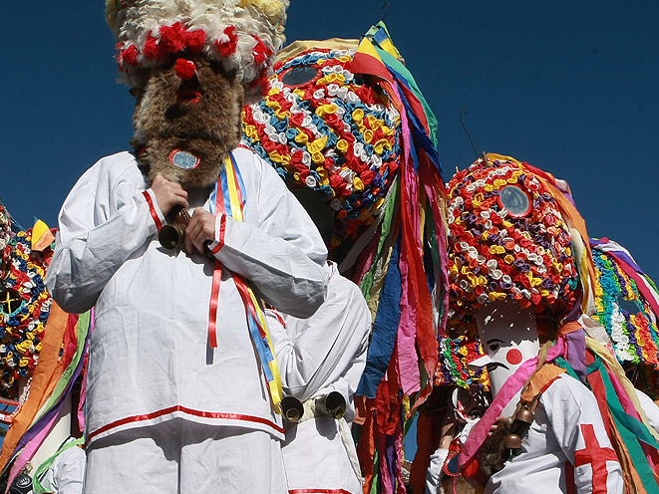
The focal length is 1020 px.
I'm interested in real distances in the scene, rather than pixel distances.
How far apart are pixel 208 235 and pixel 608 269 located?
5.46 meters

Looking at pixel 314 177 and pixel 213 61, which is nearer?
pixel 213 61

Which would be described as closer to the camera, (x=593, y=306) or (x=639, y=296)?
(x=593, y=306)

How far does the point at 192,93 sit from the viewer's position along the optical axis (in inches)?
132

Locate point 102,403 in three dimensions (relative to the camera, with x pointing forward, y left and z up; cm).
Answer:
(290, 65, -45)

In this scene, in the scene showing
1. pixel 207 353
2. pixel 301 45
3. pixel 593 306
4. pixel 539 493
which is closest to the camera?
pixel 207 353

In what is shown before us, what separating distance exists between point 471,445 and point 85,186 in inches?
100

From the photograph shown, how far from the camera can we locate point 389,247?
5300 mm

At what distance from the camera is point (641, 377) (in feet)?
24.7

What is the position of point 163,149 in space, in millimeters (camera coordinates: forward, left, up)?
(3286, 538, 314)

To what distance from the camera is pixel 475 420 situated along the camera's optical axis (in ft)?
18.6

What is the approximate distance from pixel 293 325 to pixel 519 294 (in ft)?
5.34

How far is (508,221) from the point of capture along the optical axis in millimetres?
5598

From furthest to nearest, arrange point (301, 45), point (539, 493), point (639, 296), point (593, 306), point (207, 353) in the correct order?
point (639, 296)
point (593, 306)
point (301, 45)
point (539, 493)
point (207, 353)

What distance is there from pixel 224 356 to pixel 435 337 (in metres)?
2.51

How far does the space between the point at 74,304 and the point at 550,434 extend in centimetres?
254

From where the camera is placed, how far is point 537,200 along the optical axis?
18.9ft

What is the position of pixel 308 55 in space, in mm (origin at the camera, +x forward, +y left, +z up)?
(5178, 107, 969)

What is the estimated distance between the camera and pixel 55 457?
16.8 feet

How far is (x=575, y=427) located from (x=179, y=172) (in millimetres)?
2344

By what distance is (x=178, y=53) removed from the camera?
338 cm

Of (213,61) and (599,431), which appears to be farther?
(599,431)

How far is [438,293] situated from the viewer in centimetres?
542
